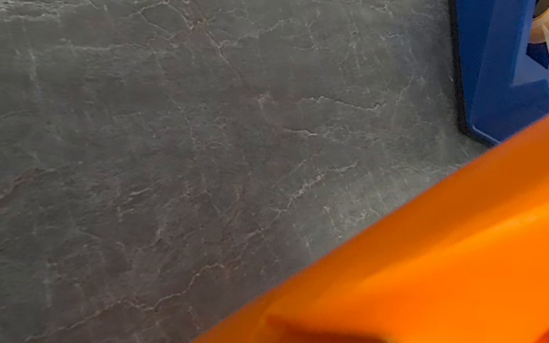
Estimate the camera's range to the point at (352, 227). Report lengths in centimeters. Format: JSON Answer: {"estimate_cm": 27.6}
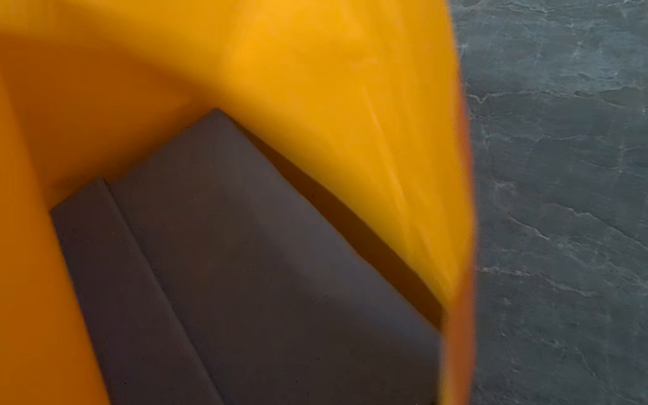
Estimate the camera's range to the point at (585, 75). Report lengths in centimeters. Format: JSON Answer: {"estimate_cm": 28.8}
